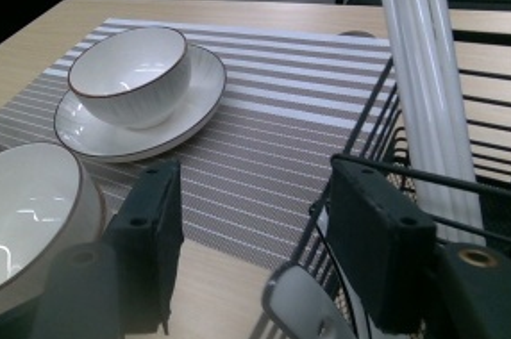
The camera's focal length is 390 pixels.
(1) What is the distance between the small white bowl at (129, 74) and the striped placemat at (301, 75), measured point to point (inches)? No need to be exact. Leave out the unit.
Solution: 7
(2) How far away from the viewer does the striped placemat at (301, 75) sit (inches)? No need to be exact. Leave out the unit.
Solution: 16
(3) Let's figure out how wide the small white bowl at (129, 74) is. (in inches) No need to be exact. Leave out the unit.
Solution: 5
